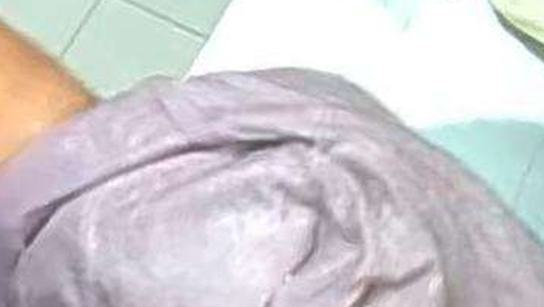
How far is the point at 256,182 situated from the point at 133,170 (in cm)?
3.4

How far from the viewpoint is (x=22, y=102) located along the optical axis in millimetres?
348

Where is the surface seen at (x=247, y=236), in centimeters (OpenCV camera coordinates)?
(-0.6, 2.1, 31.4)

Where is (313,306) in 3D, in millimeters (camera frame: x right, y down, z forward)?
(11, 38, 309)

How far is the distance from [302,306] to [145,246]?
0.144ft

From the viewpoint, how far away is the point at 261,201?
0.32 meters

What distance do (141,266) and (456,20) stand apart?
0.947ft

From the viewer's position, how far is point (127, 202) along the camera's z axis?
12.79 inches

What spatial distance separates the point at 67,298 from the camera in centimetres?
34.1

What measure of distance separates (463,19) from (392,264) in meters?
0.28

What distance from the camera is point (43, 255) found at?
1.111 feet

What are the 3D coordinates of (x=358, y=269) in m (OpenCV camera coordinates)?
(0.022, 0.029, 0.309)

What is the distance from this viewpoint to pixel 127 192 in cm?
32.5

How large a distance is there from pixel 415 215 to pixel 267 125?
4.5cm

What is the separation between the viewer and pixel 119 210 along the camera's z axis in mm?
325

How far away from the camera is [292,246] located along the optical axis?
0.31 m

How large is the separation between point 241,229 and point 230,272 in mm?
11

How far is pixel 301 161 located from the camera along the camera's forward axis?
0.31 metres
